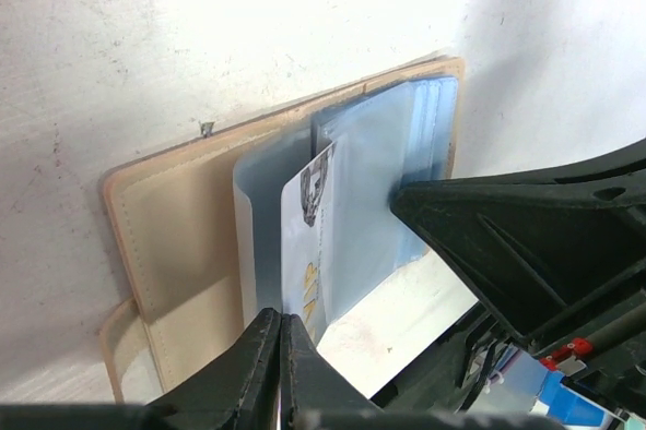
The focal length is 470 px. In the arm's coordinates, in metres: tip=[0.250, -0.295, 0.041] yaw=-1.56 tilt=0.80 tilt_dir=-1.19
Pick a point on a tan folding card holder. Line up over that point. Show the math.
Tan folding card holder: pixel (165, 191)
Spot straight below the gripper: (219, 276)
Offset right in the picture ≈ -0.016 m
Offset up in the picture ≈ 0.038 m
Picture right, in the arm's axes = (cos(yaw), sin(yaw)) = (cos(-1.56), sin(-1.56)) = (0.011, -1.000)
Picture up, in the arm's axes = (-sin(yaw), cos(yaw)) = (1.000, 0.011)
Move = offset right · picture right + offset up · picture up = -0.016 · (0.011, -1.000) + 0.038 · (1.000, 0.011) = (0.038, 0.016) m
Target = tip + move = (0.250, -0.295) + (0.038, 0.016) = (0.288, -0.279) m
Length of the move = √(0.038² + 0.016²) = 0.041 m
Lined up before moving (within 0.02 m)? 0.041 ≥ 0.02, so no
